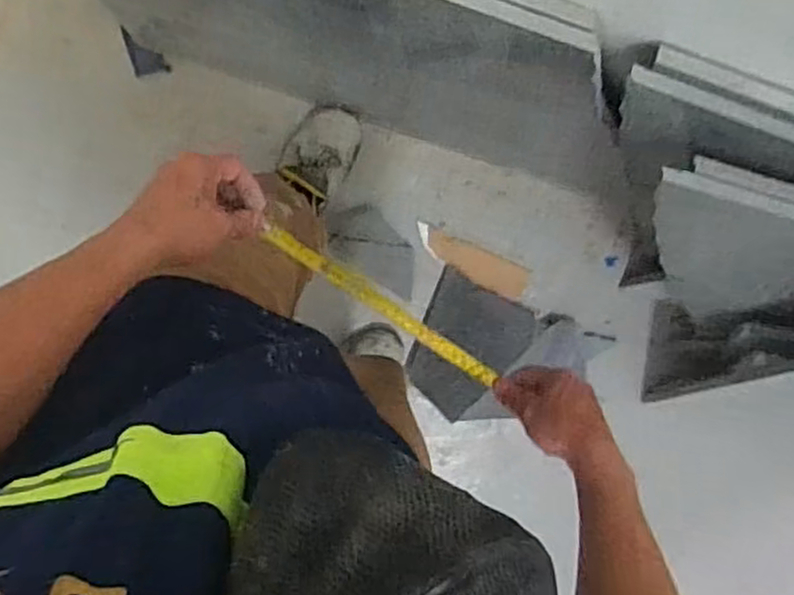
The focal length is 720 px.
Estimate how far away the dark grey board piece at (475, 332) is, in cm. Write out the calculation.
Opposite edges: (513, 302), (449, 422)
Real span ≈ 25.3 cm
Apparent span = √((513 − 449)² + (422 − 302)²) = 136 px
Distance from the camera = focal length × real span / apparent span = 720 × 25.3 / 136 = 133.9 cm
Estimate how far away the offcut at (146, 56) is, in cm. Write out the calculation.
Opposite edges: (120, 31), (171, 68)
Real span ≈ 11.0 cm
Apparent span = √((171 − 120)² + (68 − 31)²) = 63 px
Distance from the camera = focal length × real span / apparent span = 720 × 11.0 / 63 = 125.7 cm
